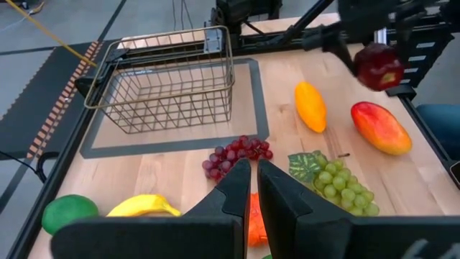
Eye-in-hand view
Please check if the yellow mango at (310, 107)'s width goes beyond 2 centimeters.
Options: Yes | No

Yes

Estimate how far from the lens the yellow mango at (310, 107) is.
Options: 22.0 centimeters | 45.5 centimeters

45.5 centimeters

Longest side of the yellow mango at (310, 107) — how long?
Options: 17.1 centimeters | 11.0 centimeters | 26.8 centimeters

11.0 centimeters

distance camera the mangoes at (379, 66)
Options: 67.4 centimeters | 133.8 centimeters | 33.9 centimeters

33.9 centimeters

